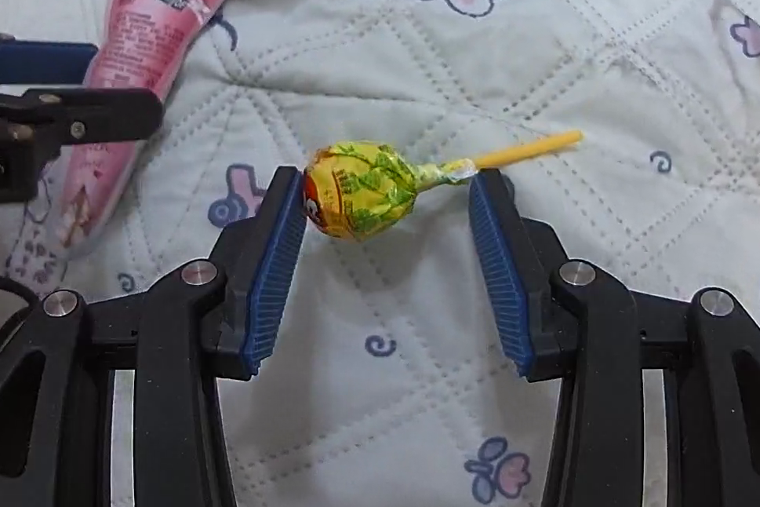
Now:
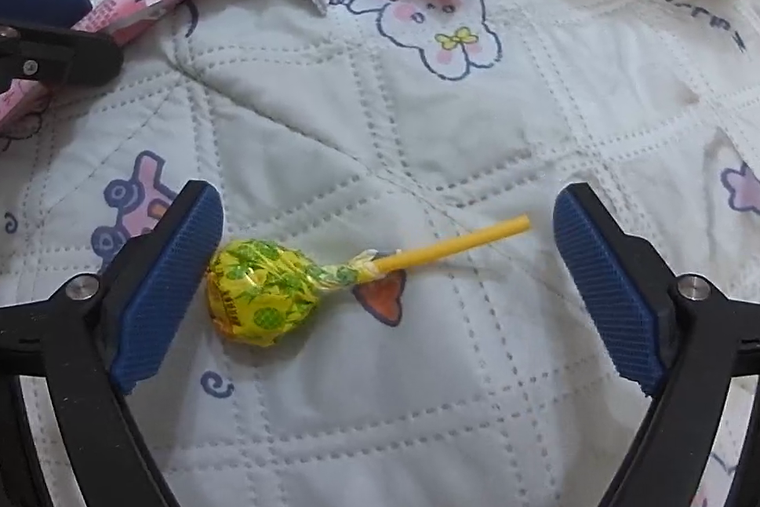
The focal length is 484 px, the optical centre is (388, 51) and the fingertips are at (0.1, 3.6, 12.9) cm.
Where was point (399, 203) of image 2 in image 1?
[483, 128]
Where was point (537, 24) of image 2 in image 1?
out of view
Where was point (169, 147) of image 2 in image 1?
[252, 153]
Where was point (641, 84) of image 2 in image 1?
out of view
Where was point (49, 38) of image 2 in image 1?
[88, 99]
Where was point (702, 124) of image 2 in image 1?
out of view
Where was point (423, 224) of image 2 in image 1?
[509, 139]
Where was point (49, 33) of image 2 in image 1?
[86, 93]
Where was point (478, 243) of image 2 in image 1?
[558, 144]
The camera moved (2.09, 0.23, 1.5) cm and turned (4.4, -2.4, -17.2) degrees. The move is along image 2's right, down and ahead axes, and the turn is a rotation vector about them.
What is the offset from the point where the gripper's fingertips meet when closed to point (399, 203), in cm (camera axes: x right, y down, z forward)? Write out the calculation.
Match in image 1: (483, 128)
Lens distortion: small
Corrected for the turn = (483, 128) rotated by (-4.4, 2.4, 17.2) degrees = (472, 195)
Disparity in x = 472 - 399 = 73 px
Pixels from centre = 472 - 388 = 84 px
Depth = (focal length * move right - pixels from centre * move ahead) / disparity = (484 * 2.09 - 84 * 1.5) / 73 = (1011.56 - 126) / 73 = 885.56 / 73 = 12.1 cm
Right of the camera = (x - centre x) * depth / focal length = (399 - 388) * 12.1 / 484 = 0.3 cm
Down from the camera = (y - centre y) * depth / focal length = (203 - 51) * 12.1 / 484 = 3.8 cm
From the fingertips = (right, down, depth) - fingertips = (0.3, 3.8, 12.1) - (0.1, 3.6, 12.9) = (0.2, 0.2, -0.8) cm
Would the fingertips close on that exact spot? yes
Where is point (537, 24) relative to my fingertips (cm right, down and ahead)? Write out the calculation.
Match in image 1: out of view, so can't triangulate
Depth by eye: about 17.6 cm
Right of the camera: about 5.6 cm
Down from the camera: about -1.0 cm
From the fingertips = (right, down, depth) - fingertips = (5.6, -1.0, 17.6) - (0.1, 3.6, 12.9) = (5.5, -4.6, 4.7) cm
Would the fingertips close on that exact spot? no
